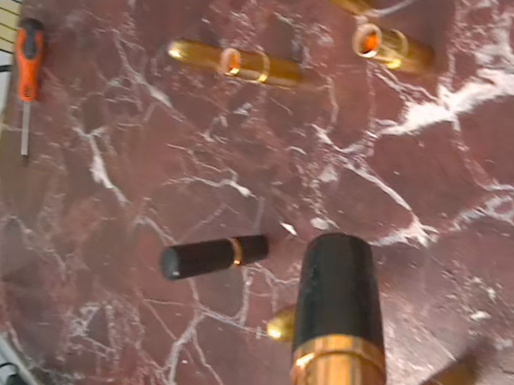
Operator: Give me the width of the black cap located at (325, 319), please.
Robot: 1.8 centimetres
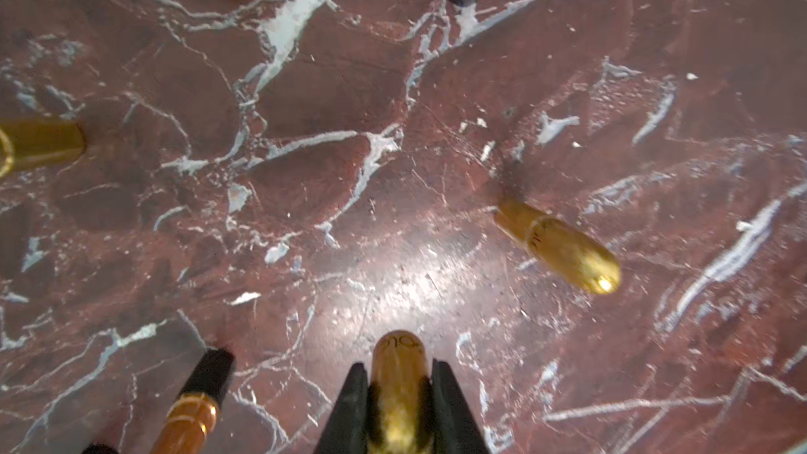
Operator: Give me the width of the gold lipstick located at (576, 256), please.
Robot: 1.7 centimetres
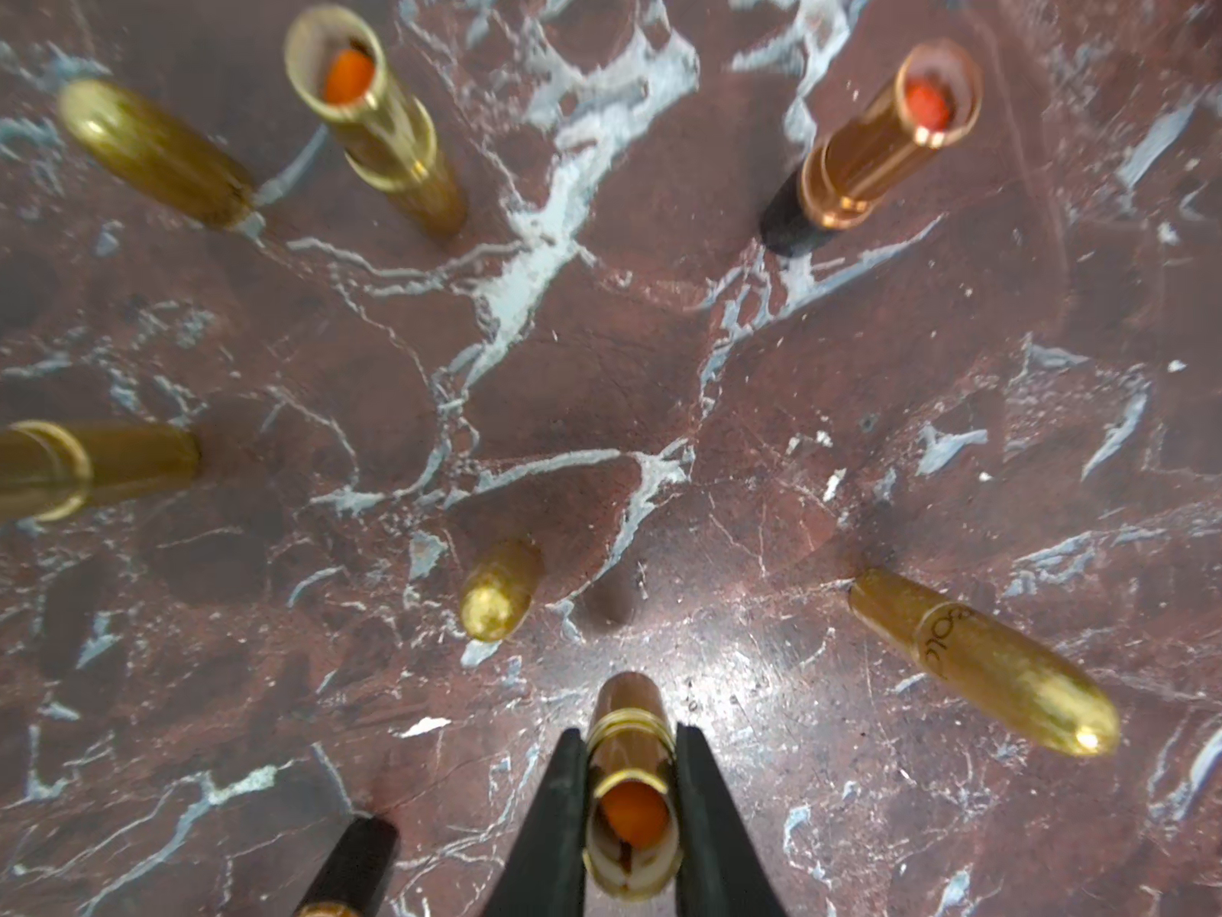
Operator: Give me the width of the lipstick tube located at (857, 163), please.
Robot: 1.6 centimetres
